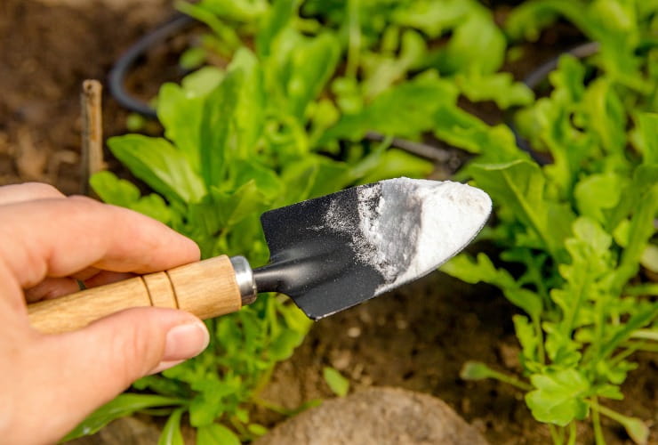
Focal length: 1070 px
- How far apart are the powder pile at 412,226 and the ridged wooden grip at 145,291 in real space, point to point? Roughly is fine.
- 4 inches.
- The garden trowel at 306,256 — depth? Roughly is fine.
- 17 inches.
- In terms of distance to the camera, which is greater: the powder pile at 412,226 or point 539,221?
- Point 539,221.
